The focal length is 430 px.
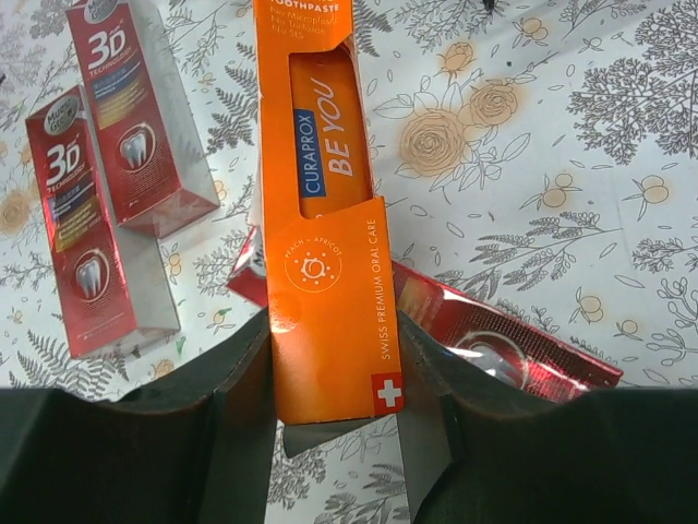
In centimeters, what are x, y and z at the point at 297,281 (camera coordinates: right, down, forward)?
(-1.2, 0.4, 11.9)

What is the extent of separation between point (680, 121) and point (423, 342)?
0.212 meters

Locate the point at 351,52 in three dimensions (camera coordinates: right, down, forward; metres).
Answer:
(0.004, -0.074, 0.147)

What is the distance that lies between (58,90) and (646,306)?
47.8cm

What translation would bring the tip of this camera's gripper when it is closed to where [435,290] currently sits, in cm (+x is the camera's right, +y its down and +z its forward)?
(4.8, -0.6, 5.8)

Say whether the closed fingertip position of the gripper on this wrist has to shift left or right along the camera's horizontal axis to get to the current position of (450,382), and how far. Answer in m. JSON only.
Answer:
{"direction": "right", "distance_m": 0.023}

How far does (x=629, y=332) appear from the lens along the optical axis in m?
0.213

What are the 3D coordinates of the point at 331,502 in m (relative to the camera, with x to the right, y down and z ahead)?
(-0.006, 0.139, 0.249)

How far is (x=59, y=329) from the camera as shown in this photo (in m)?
0.338

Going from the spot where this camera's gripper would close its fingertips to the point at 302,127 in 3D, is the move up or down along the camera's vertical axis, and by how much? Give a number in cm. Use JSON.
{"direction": "up", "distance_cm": 6.1}

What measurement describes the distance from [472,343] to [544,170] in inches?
4.33

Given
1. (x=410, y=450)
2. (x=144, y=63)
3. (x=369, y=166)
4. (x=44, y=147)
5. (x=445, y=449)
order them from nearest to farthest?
(x=445, y=449) < (x=410, y=450) < (x=369, y=166) < (x=144, y=63) < (x=44, y=147)

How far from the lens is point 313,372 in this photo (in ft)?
0.374

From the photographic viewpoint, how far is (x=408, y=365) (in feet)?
0.364

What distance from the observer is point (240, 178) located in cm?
30.3

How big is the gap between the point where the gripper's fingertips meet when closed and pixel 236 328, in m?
0.155

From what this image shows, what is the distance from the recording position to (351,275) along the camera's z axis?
12.0cm

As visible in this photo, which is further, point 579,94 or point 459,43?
point 459,43

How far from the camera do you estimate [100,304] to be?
0.901ft

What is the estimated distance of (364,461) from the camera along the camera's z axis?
24.6 centimetres

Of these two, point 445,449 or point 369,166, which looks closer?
point 445,449

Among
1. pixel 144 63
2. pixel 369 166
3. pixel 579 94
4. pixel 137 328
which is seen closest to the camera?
pixel 369 166

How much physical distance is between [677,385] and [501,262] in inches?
3.95

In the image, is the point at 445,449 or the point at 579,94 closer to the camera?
the point at 445,449

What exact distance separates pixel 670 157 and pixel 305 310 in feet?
0.714

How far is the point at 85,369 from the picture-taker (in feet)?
1.063

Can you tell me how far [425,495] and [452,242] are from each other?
174mm
